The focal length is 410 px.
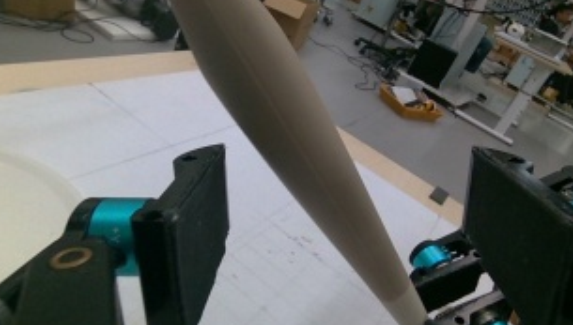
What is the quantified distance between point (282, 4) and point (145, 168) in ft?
8.619

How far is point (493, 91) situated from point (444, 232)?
4.407 meters

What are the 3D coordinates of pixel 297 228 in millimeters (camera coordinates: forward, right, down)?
(375, 11, 60)

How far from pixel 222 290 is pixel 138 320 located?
0.059m

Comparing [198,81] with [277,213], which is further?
[198,81]

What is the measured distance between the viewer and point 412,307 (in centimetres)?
13.9

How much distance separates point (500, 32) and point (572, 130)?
6.399ft

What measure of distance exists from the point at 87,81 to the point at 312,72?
240.9cm

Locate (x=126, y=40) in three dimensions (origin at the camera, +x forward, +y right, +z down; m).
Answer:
(2.129, -0.818, -0.630)

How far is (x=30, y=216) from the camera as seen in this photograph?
0.273 metres

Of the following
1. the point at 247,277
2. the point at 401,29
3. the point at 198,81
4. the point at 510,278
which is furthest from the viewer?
the point at 401,29

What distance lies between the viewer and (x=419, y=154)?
2252 millimetres

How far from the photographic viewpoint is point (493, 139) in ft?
9.878

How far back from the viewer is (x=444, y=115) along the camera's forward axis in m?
3.080

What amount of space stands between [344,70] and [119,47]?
1.648 metres

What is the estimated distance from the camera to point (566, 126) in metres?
4.269

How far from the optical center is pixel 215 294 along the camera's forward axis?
286mm

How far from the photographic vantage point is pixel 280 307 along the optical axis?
11.66 inches

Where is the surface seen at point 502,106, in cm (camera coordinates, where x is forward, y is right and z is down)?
(391.3, 214.5, -55.9)

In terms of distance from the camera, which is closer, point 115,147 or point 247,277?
point 247,277

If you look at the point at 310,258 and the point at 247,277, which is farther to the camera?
the point at 310,258

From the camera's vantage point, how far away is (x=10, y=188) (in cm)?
28.6

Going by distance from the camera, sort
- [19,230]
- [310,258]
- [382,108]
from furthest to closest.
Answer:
[382,108]
[310,258]
[19,230]
